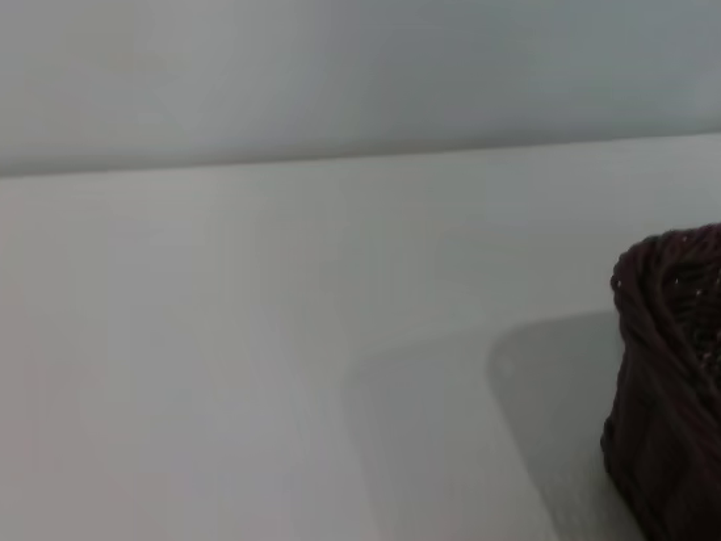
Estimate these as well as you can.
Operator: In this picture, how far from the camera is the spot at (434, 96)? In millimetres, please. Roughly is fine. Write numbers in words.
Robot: four hundred eighty-two millimetres
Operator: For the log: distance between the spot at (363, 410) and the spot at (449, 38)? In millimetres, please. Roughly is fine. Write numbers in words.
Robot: two hundred twenty-two millimetres
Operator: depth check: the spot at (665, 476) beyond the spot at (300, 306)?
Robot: no
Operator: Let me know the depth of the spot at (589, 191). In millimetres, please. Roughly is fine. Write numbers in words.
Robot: four hundred eighty-seven millimetres
